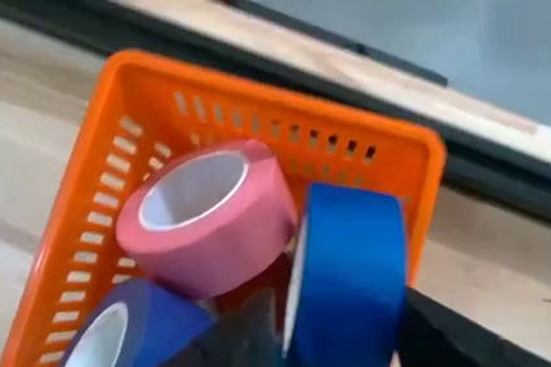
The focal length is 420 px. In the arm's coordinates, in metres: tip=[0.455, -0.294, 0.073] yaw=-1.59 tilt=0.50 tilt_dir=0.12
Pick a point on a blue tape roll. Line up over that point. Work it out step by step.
Blue tape roll: at (347, 286)
Where the gripper would land: (339, 302)
Offset right in the image: about 0.002 m
Offset up in the image: about 0.004 m
Image right, in the arm's axes = (cos(yaw), sin(yaw)) = (cos(-1.59), sin(-1.59)) = (-0.019, -1.000)
Image up, in the arm's axes = (-sin(yaw), cos(yaw)) = (1.000, -0.019)
Move = offset right * image right + offset up * image up = 0.002 * (-0.019, -1.000) + 0.004 * (1.000, -0.019) = (0.004, -0.002) m
Goal = tip + move = (0.455, -0.294) + (0.004, -0.002) = (0.459, -0.296) m
Distance to move = sqrt(0.004^2 + (-0.002)^2) = 0.004 m
Already lined up (within 0.02 m)? 0.004 < 0.02, so yes
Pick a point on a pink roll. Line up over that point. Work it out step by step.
Pink roll: at (207, 222)
Where the gripper would land: (339, 302)
Offset right in the image: about -0.039 m
Offset up in the image: about 0.023 m
Image right, in the arm's axes = (cos(yaw), sin(yaw)) = (cos(-1.59), sin(-1.59)) = (-0.019, -1.000)
Image up, in the arm's axes = (-sin(yaw), cos(yaw)) = (1.000, -0.019)
Move = offset right * image right + offset up * image up = -0.039 * (-0.019, -1.000) + 0.023 * (1.000, -0.019) = (0.024, 0.039) m
Goal = tip + move = (0.455, -0.294) + (0.024, 0.039) = (0.479, -0.255) m
Distance to move = sqrt(0.024^2 + 0.039^2) = 0.046 m
Already lined up (within 0.02 m)? 0.046 >= 0.02, so no
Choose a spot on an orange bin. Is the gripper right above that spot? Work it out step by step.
Orange bin: at (170, 107)
Where the gripper would land: (339, 302)
Offset right in the image: about -0.058 m
Offset up in the image: about 0.067 m
Image right, in the arm's axes = (cos(yaw), sin(yaw)) = (cos(-1.59), sin(-1.59)) = (-0.019, -1.000)
Image up, in the arm's axes = (-sin(yaw), cos(yaw)) = (1.000, -0.019)
Move = offset right * image right + offset up * image up = -0.058 * (-0.019, -1.000) + 0.067 * (1.000, -0.019) = (0.068, 0.057) m
Goal = tip + move = (0.455, -0.294) + (0.068, 0.057) = (0.523, -0.237) m
Distance to move = sqrt(0.068^2 + 0.057^2) = 0.089 m
Lined up (within 0.02 m)? 0.089 >= 0.02, so no
